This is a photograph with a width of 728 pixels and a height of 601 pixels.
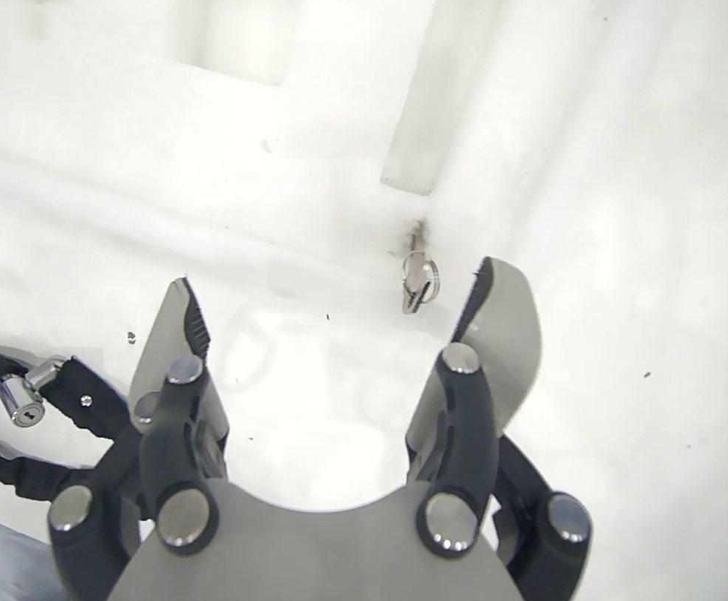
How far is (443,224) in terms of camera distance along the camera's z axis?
143mm

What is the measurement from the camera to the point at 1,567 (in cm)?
51.7

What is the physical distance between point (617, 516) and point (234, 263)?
0.929 ft

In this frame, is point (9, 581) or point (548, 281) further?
point (9, 581)

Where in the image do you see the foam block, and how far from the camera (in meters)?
(113, 83), 0.128 meters

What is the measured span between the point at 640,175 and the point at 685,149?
2.1 cm

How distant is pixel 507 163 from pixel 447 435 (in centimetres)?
10.2

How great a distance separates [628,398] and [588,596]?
18.4 centimetres

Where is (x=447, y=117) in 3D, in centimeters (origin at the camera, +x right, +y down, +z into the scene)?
(3.1, -6.8, 12.9)

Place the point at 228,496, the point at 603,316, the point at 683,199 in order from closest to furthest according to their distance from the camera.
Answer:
1. the point at 228,496
2. the point at 683,199
3. the point at 603,316

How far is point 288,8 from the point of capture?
11.9 centimetres

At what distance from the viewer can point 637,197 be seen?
0.16m

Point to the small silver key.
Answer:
(417, 278)

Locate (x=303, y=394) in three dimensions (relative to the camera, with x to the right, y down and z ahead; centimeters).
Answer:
(-3.9, 5.8, 22.3)

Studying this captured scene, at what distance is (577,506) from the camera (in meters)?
0.08

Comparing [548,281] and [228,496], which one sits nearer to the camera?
[228,496]

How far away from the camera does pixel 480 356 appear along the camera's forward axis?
8.8 centimetres

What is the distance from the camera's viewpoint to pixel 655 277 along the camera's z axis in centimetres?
17.5

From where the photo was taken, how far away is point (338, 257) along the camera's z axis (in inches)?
5.82
